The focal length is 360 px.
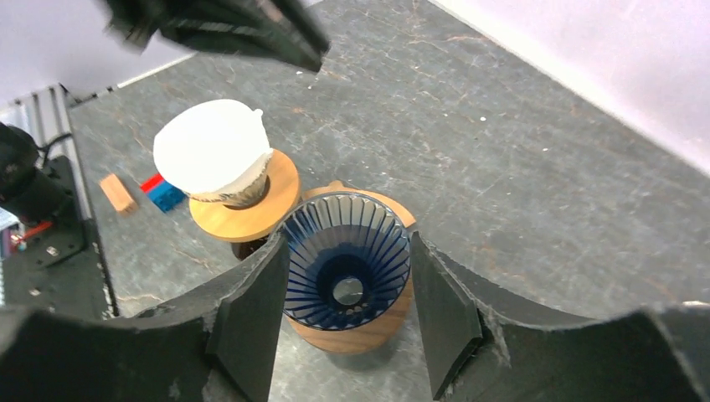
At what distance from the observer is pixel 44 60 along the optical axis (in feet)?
2.14

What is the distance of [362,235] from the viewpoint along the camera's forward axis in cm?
27.3

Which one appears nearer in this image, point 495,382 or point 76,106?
point 495,382

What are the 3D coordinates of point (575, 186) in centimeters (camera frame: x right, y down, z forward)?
(28.7, -2.0, 46.5)

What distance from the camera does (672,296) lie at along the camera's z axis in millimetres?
382

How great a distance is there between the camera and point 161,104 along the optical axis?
628 mm

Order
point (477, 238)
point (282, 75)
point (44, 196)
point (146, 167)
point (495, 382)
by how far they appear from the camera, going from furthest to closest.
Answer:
point (282, 75) > point (146, 167) > point (44, 196) > point (477, 238) > point (495, 382)

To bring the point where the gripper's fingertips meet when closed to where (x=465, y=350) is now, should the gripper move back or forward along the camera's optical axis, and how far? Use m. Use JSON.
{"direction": "back", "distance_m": 0.071}

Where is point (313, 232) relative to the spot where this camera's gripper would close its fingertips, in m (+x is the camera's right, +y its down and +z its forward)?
(-0.028, 0.005, 0.116)

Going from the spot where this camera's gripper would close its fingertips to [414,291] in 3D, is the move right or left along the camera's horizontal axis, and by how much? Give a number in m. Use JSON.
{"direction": "right", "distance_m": 0.025}

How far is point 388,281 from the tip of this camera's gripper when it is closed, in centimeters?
10.5

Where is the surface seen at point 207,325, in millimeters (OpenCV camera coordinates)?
(-27, 23, 67)

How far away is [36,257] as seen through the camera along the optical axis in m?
0.47

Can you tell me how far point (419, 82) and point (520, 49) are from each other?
0.19m

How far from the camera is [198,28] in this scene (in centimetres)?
17.7

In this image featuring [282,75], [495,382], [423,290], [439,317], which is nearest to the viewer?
[495,382]

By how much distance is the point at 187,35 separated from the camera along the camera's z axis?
7.16 inches

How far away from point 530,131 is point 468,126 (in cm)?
8.7

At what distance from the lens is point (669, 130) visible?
0.49 m

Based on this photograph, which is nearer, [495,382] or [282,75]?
[495,382]

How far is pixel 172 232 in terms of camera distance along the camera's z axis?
482 mm

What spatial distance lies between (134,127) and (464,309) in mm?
669

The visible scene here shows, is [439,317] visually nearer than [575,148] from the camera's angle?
Yes

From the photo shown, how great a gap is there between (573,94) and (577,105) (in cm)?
2.4

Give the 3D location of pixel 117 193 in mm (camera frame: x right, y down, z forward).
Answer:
(-334, -13, 510)

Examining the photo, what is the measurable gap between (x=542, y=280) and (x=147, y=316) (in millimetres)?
423

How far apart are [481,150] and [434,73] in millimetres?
179
